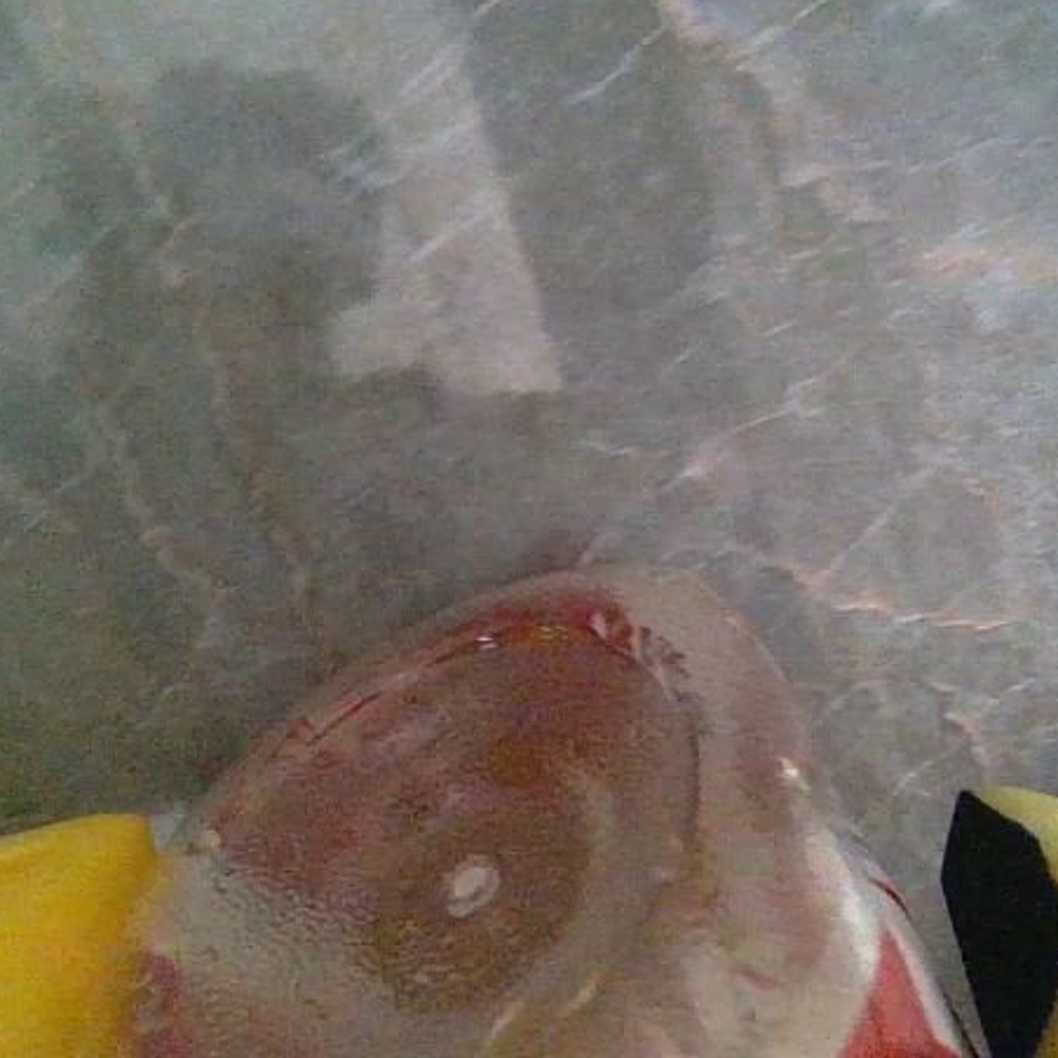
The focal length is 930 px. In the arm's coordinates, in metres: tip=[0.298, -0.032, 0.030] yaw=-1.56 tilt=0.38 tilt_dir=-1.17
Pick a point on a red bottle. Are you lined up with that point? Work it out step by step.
Red bottle: at (479, 859)
Where the gripper would land: (488, 729)
Offset right in the image ≈ -0.010 m
Offset up in the image ≈ 0.008 m (as if seen from straight overhead; perspective puts the point's pixel below the landing spot)
Image right, in the arm's axes = (cos(yaw), sin(yaw)) = (cos(-1.56), sin(-1.56)) = (0.011, -1.000)
Image up, in the arm's axes = (-sin(yaw), cos(yaw)) = (1.000, 0.011)
Move = offset right × image right + offset up × image up = -0.010 × (0.011, -1.000) + 0.008 × (1.000, 0.011) = (0.008, 0.010) m
Goal = tip + move = (0.298, -0.032) + (0.008, 0.010) = (0.306, -0.022) m
Length of the move = √(0.008² + 0.010²) = 0.013 m
Lined up (within 0.02 m)? 0.013 < 0.02, so yes
